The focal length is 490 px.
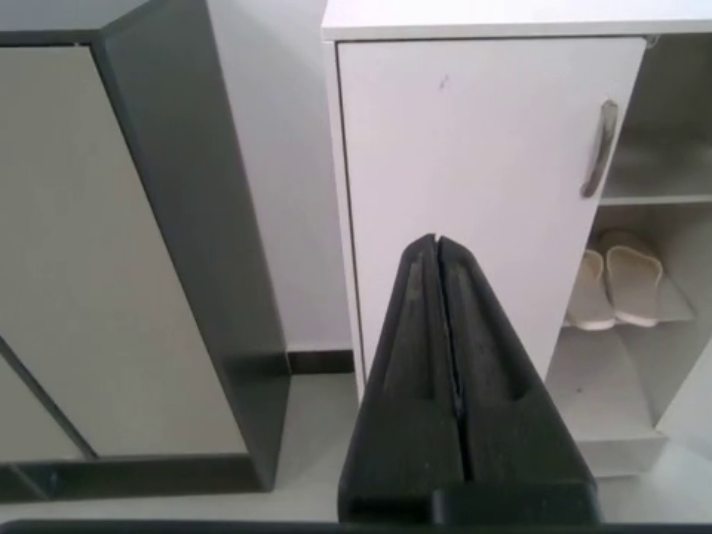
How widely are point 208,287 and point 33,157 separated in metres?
0.210

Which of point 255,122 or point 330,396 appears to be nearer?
point 255,122

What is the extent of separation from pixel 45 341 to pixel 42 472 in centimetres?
37.7

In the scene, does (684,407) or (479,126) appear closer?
(479,126)

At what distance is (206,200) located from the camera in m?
0.577

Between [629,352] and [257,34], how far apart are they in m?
0.767

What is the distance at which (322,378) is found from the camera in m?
1.002

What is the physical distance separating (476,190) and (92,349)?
18.68 inches

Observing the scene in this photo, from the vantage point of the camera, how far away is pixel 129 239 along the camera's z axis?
486 mm

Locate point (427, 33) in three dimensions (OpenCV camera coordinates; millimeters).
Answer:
(52, -170, 355)

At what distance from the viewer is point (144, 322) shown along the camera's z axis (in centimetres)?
56.1

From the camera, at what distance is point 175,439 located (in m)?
0.724

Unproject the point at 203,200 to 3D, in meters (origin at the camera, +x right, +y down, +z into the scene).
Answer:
(-0.170, -0.074, 0.566)

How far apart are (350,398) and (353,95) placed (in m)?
0.702

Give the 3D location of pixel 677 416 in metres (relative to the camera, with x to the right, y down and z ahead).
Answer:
(0.468, 0.218, 0.676)

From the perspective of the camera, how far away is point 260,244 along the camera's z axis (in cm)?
80.1

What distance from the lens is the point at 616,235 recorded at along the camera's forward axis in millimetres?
747

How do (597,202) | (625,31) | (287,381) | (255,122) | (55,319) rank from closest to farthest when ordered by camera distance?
(625,31) < (597,202) < (55,319) < (255,122) < (287,381)

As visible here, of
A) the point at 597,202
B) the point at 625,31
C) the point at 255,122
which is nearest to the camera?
the point at 625,31

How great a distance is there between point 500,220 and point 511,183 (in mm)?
40

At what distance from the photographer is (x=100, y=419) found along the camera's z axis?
69.4 cm

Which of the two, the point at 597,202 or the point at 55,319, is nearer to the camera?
the point at 597,202

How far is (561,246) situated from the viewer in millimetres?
477
